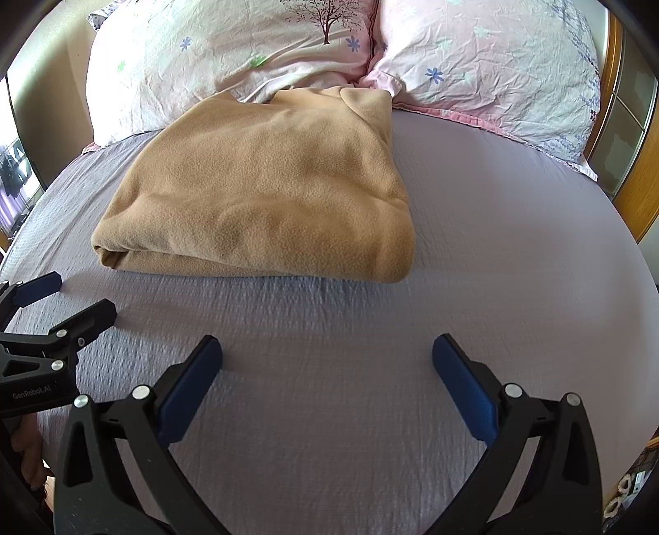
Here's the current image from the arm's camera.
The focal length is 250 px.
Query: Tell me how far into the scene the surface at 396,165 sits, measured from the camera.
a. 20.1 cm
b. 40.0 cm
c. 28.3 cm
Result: a. 20.1 cm
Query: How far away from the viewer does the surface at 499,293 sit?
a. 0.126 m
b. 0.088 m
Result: a. 0.126 m
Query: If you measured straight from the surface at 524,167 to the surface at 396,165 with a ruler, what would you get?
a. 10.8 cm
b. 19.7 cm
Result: b. 19.7 cm
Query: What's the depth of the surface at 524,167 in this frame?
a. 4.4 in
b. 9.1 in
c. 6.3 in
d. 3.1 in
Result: b. 9.1 in
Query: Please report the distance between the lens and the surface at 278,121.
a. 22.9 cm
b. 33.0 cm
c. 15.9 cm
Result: c. 15.9 cm
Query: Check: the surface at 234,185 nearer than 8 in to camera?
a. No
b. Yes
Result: b. Yes
